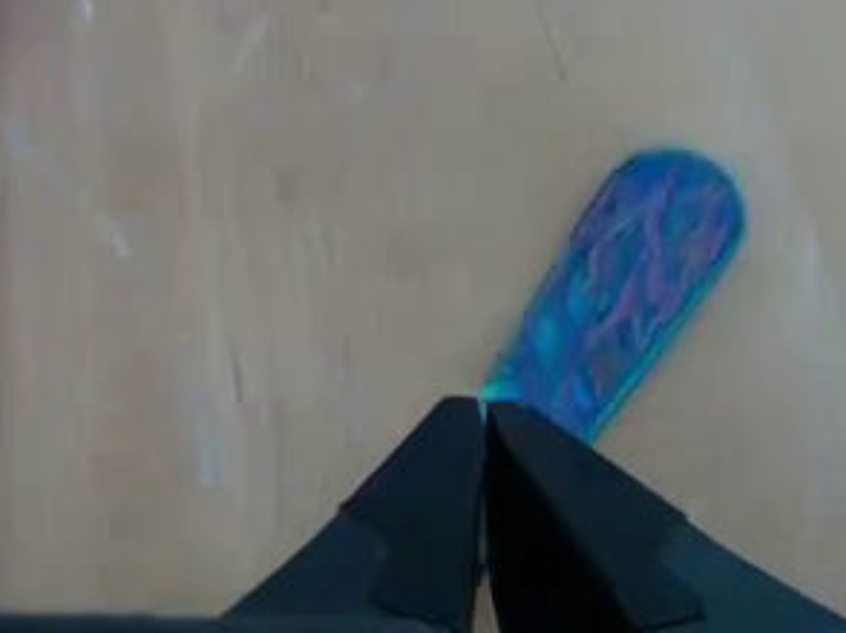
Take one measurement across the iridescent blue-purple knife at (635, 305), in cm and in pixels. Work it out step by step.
Actual size ~ 1.8 cm
Endpoints: (559, 256), (678, 333)
Apparent size = sqrt((678 - 559)**2 + (333 - 256)**2) = 142 px
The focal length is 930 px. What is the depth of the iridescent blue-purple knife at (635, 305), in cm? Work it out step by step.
Depth = focal length * actual size / apparent size = 930 * 1.8 / 142 = 11.8 cm
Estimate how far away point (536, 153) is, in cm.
13.7
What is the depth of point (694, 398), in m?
0.124
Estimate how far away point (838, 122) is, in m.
0.135
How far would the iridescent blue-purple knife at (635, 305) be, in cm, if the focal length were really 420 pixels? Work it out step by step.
Depth = focal length * actual size / apparent size = 420 * 1.8 / 142 = 5.3 cm
